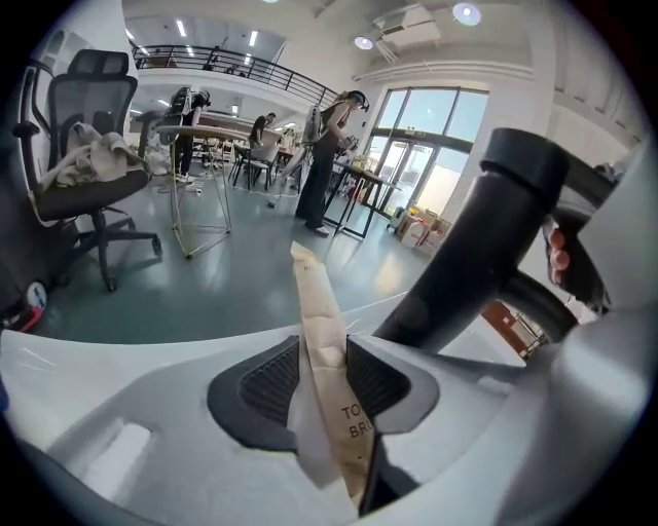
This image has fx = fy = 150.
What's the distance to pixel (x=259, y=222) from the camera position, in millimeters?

around 1387 millimeters

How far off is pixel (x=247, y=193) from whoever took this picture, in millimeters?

around 2030 millimeters

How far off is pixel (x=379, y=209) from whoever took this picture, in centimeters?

around 452.0 centimeters

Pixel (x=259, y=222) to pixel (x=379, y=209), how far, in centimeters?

around 408.5 centimeters

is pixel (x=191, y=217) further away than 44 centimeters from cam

yes

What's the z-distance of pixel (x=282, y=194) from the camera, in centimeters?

around 256.4 centimeters

